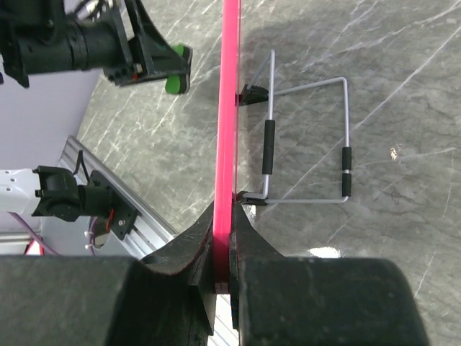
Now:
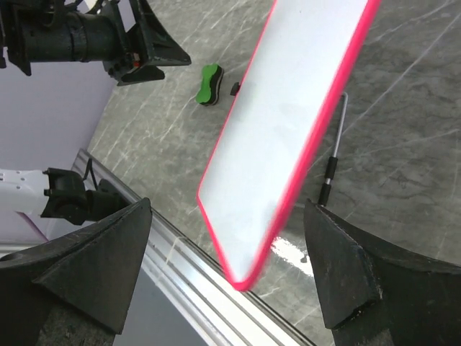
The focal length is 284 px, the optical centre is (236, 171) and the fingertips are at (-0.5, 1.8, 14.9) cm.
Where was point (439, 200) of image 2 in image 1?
[431, 219]
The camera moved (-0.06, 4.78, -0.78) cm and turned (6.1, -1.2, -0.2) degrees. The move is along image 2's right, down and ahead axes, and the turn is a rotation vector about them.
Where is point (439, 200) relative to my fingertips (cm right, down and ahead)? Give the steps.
In image 1: (431, 219)
Lens distortion: small
Corrected for the turn = (431, 219) rotated by (-6.1, 1.2, 0.2) degrees = (445, 252)
Disparity in y = 252 - 200 = 52 px
Pixels from centre = 252 - 171 = 81 px
Depth = (focal length · move down - pixels from centre · move ahead) / disparity = (284 · 4.78 - 81 · (-0.78)) / 52 = (1357.52 - (-63.18)) / 52 = 1420.7 / 52 = 27.3 cm
Right of the camera ≈ 19.9 cm
Down from the camera ≈ 2.8 cm
Offset = (right, down, depth) - fingertips = (19.9, 2.8, 27.3) - (-0.5, 1.8, 14.9) = (20.4, 1.0, 12.4) cm
Between the fingers? no
